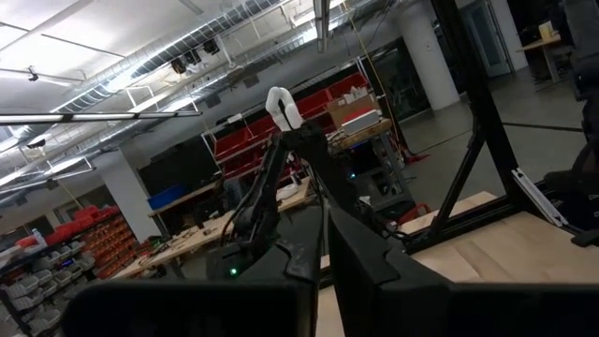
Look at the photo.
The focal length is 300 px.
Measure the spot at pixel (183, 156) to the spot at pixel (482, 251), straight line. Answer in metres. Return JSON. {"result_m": 4.92}
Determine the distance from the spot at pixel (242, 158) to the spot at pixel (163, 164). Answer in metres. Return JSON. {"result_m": 1.34}
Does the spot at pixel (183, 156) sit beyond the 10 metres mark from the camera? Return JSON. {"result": false}
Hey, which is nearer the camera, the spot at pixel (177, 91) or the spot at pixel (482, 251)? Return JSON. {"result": "spot at pixel (482, 251)"}
